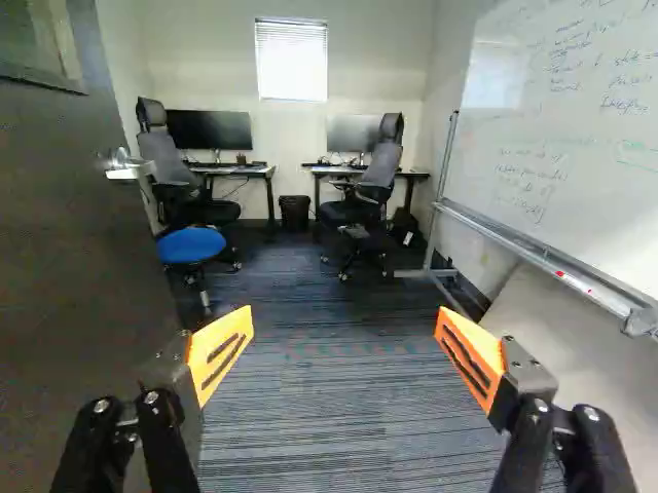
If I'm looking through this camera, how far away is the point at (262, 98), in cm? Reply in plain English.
The point at (262, 98) has a depth from the camera of 259.4 centimetres.
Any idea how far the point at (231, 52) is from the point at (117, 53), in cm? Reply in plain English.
The direct distance between the point at (231, 52) and the point at (117, 53) works out to 96.5 centimetres.
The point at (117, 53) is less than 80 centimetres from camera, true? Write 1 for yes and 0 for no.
0
